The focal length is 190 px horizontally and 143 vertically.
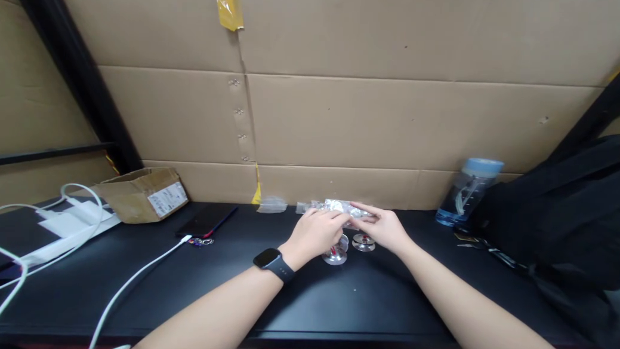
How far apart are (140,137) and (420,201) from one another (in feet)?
2.733

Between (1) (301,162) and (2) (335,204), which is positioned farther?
(1) (301,162)

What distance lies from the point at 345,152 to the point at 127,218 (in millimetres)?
589

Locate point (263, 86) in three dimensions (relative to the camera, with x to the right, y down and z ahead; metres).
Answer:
(-0.102, -0.256, 0.443)

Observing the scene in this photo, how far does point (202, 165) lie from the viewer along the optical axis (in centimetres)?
54.4

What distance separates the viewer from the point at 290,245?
0.308 meters

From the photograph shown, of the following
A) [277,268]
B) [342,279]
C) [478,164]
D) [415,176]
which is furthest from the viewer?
[415,176]

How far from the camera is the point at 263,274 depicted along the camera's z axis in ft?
0.831

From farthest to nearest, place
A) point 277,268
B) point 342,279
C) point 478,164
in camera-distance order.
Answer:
point 478,164
point 342,279
point 277,268

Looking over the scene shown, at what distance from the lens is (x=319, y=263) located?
354 millimetres

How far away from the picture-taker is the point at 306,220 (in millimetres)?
345

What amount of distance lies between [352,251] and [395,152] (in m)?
0.353

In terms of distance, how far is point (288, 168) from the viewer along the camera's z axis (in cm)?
54.8

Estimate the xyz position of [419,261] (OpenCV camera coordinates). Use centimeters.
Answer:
(18.2, 18.9, 28.6)

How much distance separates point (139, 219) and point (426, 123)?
779mm

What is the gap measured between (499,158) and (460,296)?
49.7 cm

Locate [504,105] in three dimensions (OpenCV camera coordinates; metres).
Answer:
(0.466, -0.218, 0.442)

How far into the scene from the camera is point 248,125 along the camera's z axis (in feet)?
1.600

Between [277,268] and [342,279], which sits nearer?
[277,268]

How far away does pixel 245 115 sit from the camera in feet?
1.552

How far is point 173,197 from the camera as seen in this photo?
531 millimetres

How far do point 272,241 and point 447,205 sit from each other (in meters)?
0.500
